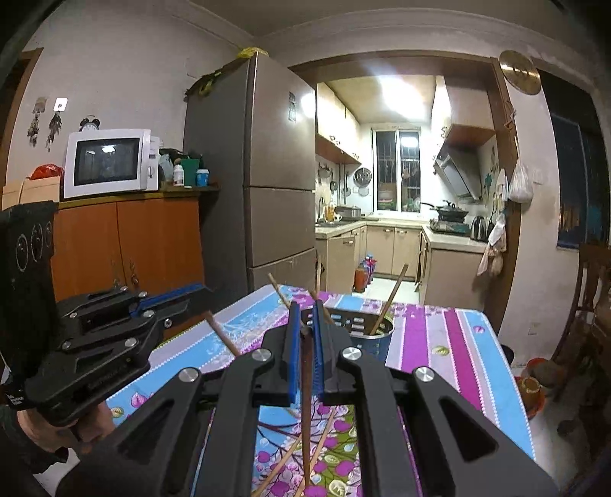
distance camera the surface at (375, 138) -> 328.5 cm
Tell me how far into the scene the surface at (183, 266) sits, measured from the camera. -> 94.1 cm
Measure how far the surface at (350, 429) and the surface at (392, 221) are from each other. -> 304.3 cm
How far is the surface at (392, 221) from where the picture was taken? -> 302.4 cm
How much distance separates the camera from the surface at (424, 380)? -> 6.1 cm
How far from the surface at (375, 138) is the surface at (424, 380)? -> 385.6 cm
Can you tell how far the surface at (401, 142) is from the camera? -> 314.5 cm
